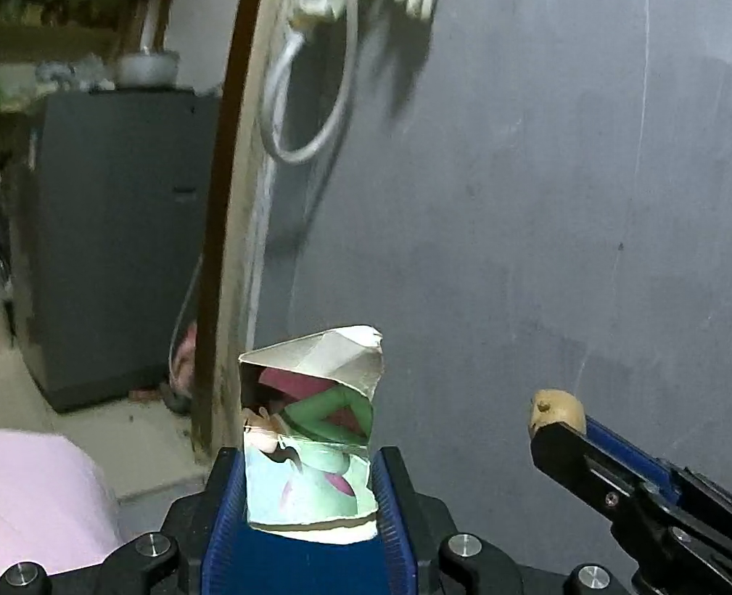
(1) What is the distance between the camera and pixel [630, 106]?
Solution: ~476 mm
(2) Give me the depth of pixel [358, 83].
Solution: ~780 mm
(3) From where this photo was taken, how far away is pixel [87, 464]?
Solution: ~309 mm
